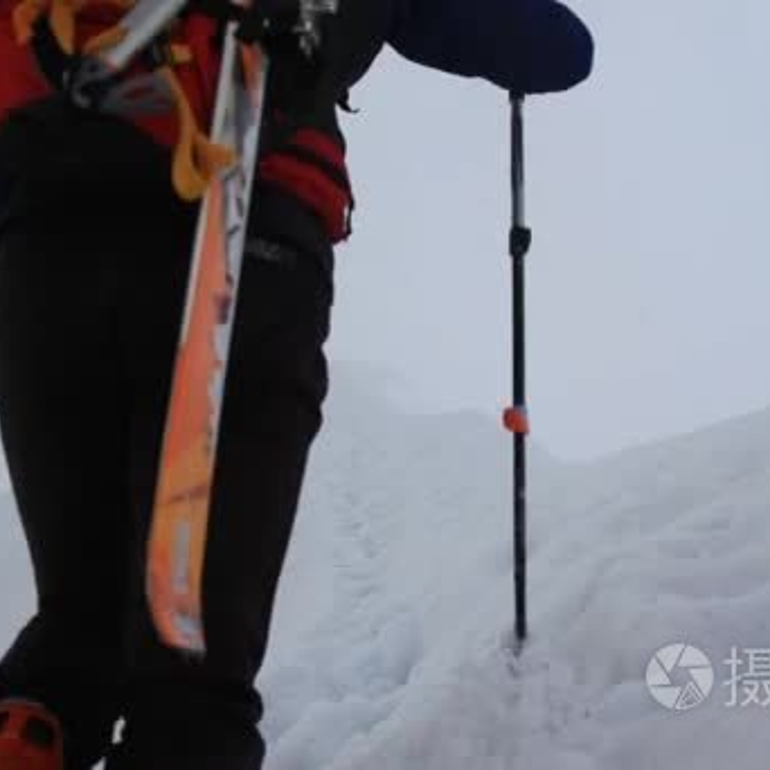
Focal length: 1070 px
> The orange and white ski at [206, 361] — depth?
1.57 m
